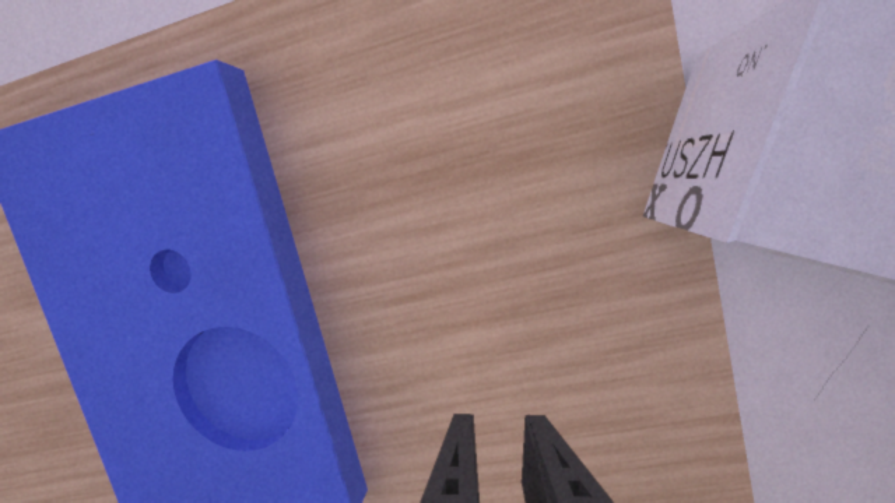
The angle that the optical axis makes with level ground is 77°.
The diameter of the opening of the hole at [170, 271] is 1.3 cm.
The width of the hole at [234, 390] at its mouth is 4.2 cm.
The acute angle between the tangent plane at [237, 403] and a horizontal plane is 0°.
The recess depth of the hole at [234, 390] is 0.6 cm.
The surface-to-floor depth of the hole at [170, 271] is 0.5 cm.
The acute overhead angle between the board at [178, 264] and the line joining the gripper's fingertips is 76°.
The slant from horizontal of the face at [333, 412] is 90°.
